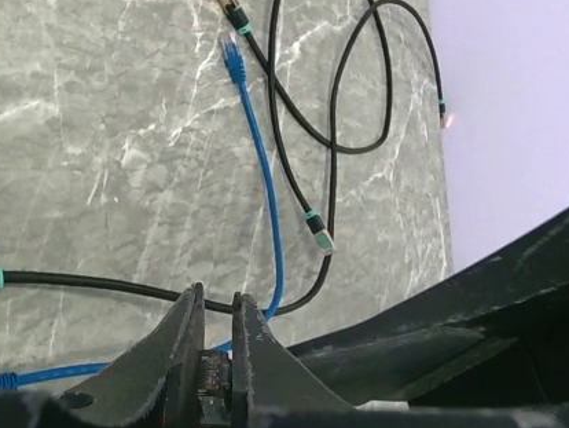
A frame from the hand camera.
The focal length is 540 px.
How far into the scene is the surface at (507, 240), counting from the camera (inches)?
31.5

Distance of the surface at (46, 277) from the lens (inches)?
11.8

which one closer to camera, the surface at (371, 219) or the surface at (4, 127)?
surface at (4, 127)

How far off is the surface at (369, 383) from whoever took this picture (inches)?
6.4

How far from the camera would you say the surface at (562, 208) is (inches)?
29.9

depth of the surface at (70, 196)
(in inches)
13.2

